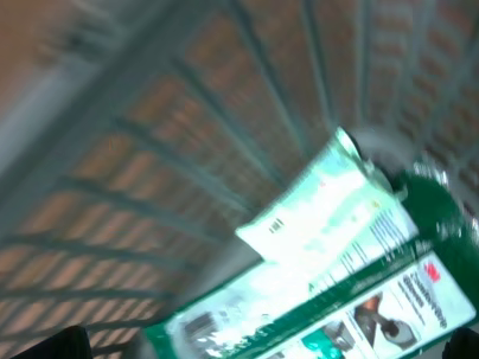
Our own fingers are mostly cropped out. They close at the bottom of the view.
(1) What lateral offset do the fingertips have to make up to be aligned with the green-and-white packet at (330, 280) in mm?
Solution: right: 57
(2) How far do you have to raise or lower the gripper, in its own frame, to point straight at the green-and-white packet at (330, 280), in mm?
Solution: down: 126
